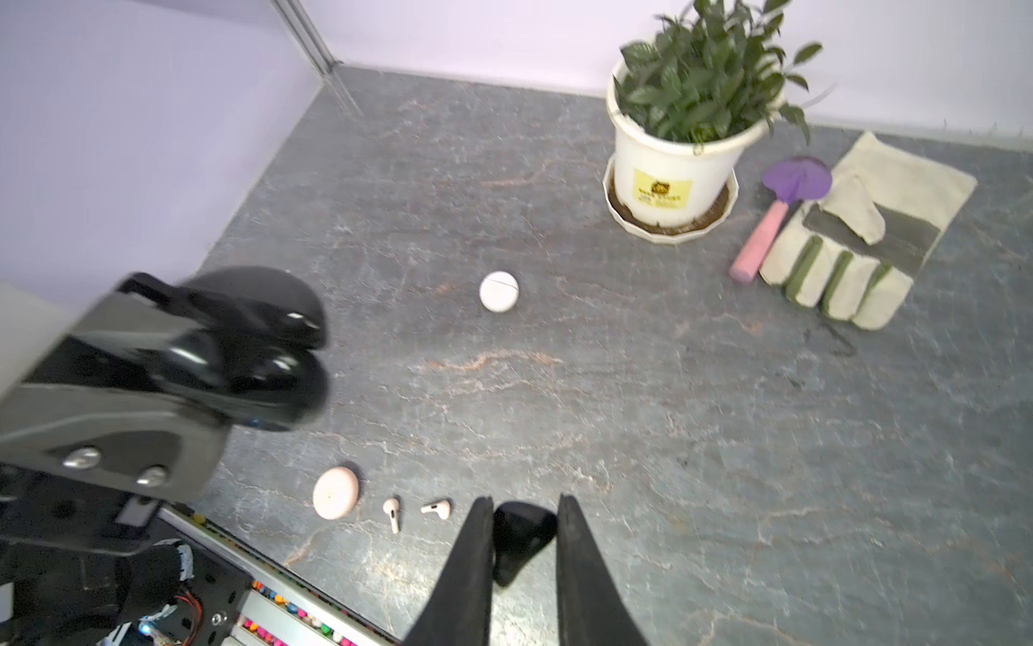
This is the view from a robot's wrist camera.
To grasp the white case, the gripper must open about 5.2 cm.
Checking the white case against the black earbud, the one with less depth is the black earbud.
